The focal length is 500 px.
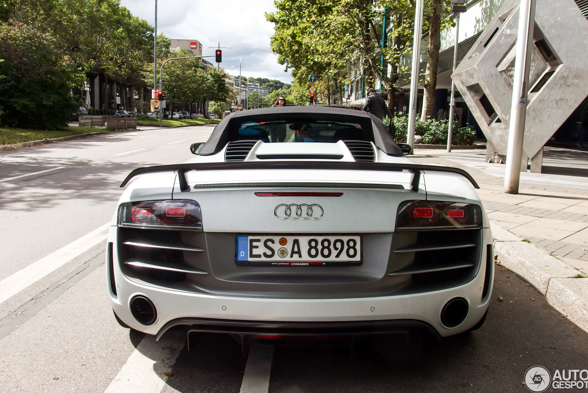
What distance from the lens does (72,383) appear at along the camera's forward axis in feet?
7.62

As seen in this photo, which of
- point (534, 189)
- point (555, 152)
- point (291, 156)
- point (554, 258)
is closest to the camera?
point (291, 156)

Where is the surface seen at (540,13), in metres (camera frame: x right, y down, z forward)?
(5.13, -3.80, 10.47)

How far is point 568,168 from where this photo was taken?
39.7ft

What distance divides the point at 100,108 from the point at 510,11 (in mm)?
61738

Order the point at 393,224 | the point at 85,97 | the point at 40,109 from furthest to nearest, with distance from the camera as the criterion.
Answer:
the point at 85,97 > the point at 40,109 > the point at 393,224

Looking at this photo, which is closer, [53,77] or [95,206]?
[95,206]

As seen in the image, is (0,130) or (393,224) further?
(0,130)

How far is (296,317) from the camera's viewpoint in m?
2.13

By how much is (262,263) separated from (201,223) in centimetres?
32

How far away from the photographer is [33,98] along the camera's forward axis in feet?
71.4

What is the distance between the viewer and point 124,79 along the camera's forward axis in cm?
6033

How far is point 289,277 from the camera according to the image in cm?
223

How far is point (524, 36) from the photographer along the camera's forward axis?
24.8ft

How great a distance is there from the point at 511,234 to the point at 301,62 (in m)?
37.2

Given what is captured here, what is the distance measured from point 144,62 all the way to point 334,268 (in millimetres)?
61710

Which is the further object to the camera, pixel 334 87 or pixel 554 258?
pixel 334 87

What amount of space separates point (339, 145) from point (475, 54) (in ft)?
35.6

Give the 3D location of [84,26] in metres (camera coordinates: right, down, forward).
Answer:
(-18.13, -14.73, 43.58)

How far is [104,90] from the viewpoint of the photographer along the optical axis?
67.0 meters

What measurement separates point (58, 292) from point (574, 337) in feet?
11.2

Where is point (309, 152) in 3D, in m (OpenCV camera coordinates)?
(0.09, -0.26, 3.03)

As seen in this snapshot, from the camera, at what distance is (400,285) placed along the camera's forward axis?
2.24m
